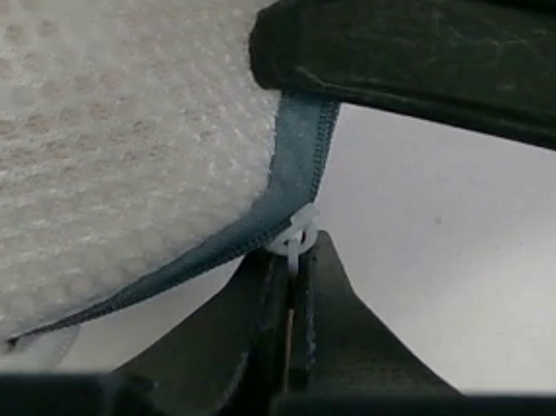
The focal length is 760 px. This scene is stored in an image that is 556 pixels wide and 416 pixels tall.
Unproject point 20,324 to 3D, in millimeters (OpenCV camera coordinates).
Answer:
(-37, 17, 114)

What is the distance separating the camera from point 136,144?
11.4cm

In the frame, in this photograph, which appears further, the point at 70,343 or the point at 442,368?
the point at 442,368

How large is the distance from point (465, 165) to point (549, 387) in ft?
0.342

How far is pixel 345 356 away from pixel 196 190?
4.5 cm

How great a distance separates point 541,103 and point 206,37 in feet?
0.183

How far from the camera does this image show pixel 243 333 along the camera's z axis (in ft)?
0.306

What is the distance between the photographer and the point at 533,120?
0.121 m

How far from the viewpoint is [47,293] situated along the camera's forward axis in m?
0.114

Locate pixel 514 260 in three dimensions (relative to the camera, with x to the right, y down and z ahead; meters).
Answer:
(0.105, 0.023, 0.333)

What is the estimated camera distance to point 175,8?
0.115 metres

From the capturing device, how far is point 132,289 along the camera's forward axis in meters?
0.120

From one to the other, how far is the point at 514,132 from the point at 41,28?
74 mm

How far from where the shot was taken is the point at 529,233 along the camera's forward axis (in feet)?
1.114

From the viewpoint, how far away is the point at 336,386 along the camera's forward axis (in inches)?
3.05

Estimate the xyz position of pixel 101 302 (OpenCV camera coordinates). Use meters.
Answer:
(-0.027, 0.014, 0.119)

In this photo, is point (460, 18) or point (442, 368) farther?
point (442, 368)

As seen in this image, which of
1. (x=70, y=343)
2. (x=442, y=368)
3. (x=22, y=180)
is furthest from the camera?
(x=442, y=368)

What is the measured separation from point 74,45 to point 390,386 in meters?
0.063

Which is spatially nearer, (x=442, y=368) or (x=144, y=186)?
(x=144, y=186)

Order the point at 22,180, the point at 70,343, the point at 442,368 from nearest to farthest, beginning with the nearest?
the point at 22,180, the point at 70,343, the point at 442,368

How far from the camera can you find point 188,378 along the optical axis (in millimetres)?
80

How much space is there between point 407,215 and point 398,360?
235mm
